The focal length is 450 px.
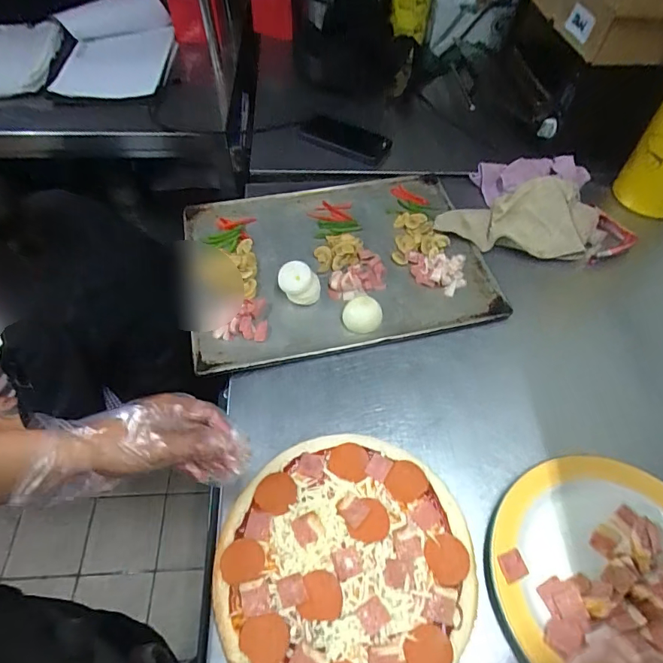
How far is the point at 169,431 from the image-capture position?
40.6 centimetres

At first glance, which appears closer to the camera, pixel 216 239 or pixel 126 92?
pixel 216 239

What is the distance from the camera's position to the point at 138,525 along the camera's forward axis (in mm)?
1314

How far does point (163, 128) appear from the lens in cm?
94.2

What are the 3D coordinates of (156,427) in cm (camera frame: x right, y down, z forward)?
(-15.5, 8.5, 40.2)

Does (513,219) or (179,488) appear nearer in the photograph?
(513,219)

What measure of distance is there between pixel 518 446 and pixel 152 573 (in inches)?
45.64

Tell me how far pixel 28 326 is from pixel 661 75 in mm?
1256

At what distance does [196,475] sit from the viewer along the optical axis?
467 millimetres

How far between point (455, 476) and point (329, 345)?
0.230 metres

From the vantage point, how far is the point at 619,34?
0.726 meters

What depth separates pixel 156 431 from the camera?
402 mm

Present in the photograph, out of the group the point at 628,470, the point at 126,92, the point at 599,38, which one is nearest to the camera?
the point at 628,470

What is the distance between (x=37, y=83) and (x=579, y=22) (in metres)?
1.120

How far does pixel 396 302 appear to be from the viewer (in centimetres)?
67.2

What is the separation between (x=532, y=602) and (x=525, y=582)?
0.018m

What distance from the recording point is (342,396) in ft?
1.921

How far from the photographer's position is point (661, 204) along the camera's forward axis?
796 millimetres

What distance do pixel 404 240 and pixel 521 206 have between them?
0.203 m

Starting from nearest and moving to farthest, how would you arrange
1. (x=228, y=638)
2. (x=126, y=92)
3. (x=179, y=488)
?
1. (x=228, y=638)
2. (x=126, y=92)
3. (x=179, y=488)

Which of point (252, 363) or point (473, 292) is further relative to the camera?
point (473, 292)

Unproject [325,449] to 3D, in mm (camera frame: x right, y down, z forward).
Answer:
(-7, 137, 527)

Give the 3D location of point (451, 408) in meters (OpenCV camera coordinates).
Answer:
(0.153, 0.098, 0.577)
